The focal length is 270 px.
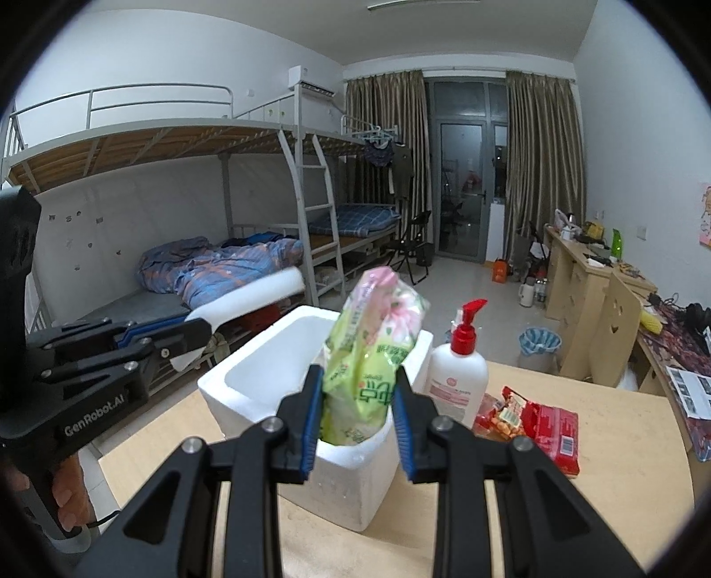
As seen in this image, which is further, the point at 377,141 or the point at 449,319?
the point at 377,141

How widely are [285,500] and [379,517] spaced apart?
110 millimetres

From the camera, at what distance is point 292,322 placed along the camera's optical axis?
0.32 metres

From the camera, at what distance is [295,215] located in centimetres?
314.6

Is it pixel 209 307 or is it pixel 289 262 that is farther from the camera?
pixel 289 262

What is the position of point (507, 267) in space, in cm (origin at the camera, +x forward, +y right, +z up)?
(287.0, 179.7, 41.9)

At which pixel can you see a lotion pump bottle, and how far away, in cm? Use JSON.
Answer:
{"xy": [458, 369], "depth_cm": 27.2}

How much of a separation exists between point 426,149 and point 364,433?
3.76m

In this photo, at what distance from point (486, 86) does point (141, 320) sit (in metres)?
4.37

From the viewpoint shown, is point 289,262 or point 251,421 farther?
point 289,262

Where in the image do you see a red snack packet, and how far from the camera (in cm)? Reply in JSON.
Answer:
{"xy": [540, 427], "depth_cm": 28.3}

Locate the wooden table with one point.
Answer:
(622,467)

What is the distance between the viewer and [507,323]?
203.2cm

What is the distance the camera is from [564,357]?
4.417ft

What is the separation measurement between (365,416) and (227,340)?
180.0 cm

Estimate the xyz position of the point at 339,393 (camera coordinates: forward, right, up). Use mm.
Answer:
(101, -6, -35)

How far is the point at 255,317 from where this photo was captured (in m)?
1.80

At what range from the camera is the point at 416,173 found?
3.29 metres

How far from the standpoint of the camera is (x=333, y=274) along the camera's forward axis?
8.020ft

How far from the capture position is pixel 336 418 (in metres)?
0.10
